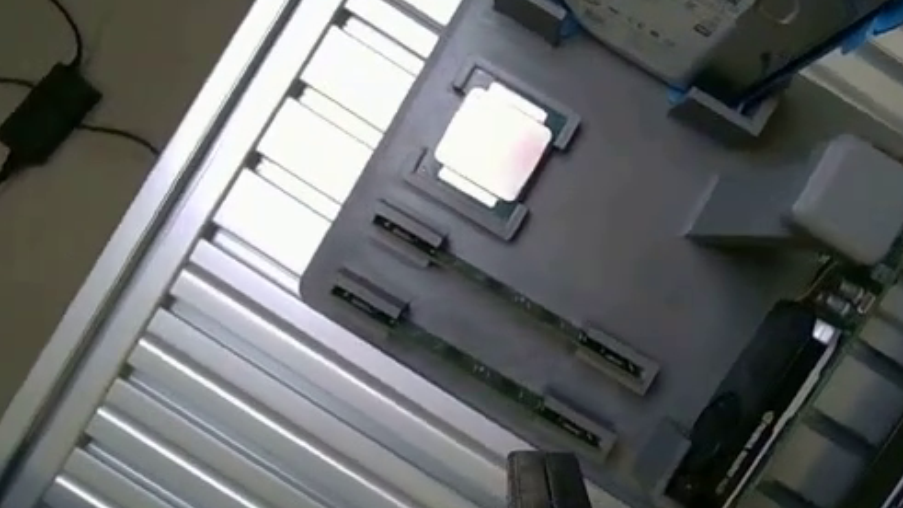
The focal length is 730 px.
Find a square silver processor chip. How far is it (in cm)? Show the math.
Location: (495, 140)
Endpoints: (465, 192), (520, 98)
Apparent span = √((520 − 465)² + (192 − 98)²) = 109 px
Actual span ≈ 4.8 cm
Distance from the camera = focal length × actual span ÷ apparent span = 730 × 4.8 ÷ 109 = 32.1 cm
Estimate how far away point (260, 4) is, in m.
0.34
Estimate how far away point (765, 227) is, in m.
0.24
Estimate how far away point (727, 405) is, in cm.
29.2
